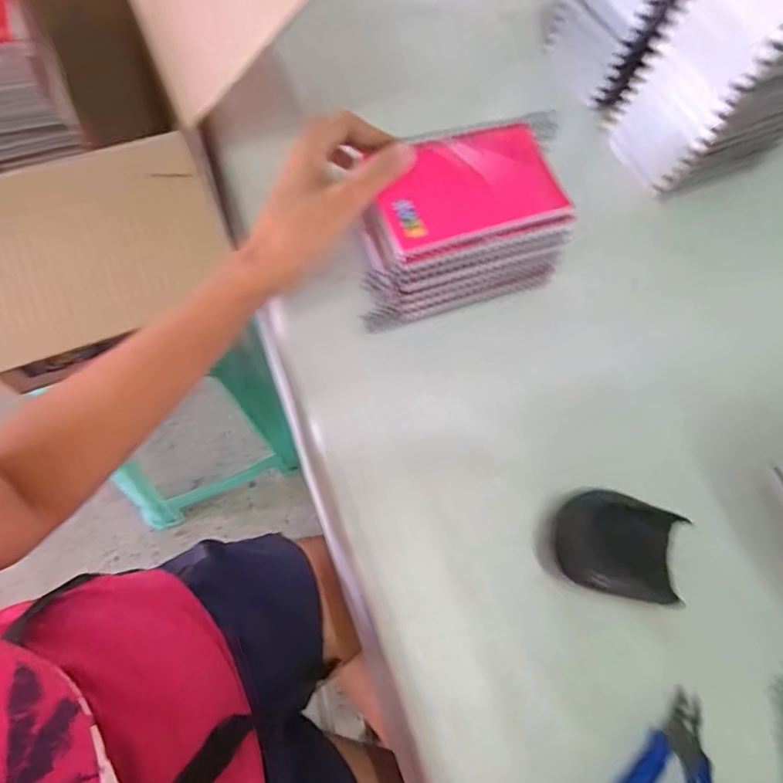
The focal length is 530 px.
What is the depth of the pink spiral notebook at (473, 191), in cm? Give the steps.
Opposite edges: (377, 213), (547, 164)
Actual size ≈ 12.1 cm
Apparent size = √((547 − 377)² + (213 − 164)²) = 177 px
Distance = focal length × actual size / apparent size = 530 × 12.1 / 177 = 36.2 cm
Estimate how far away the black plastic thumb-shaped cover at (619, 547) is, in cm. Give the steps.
Opposite edges: (552, 514), (680, 601)
Actual size ≈ 9.8 cm
Apparent size = √((680 − 552)² + (601 − 514)²) = 155 px
Distance = focal length × actual size / apparent size = 530 × 9.8 / 155 = 33.5 cm
